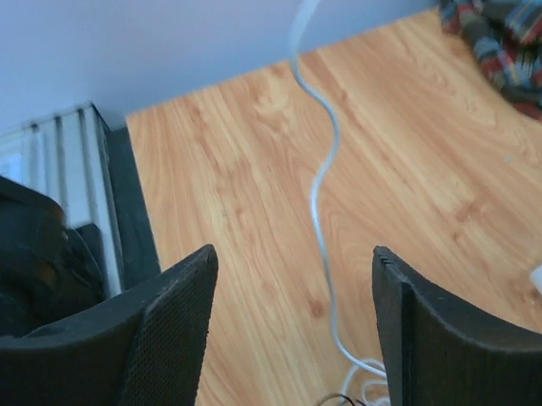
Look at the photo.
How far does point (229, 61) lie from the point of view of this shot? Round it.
Close to 59 centimetres.
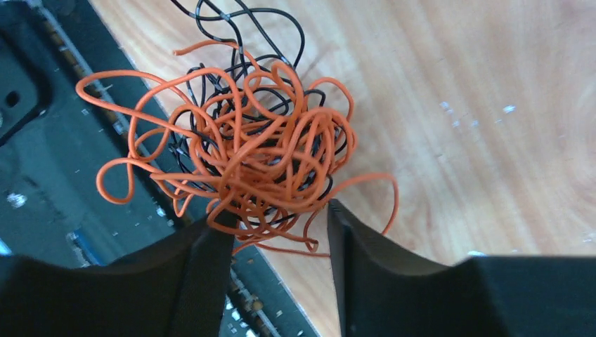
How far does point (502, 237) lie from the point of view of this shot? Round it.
Close to 14 centimetres.
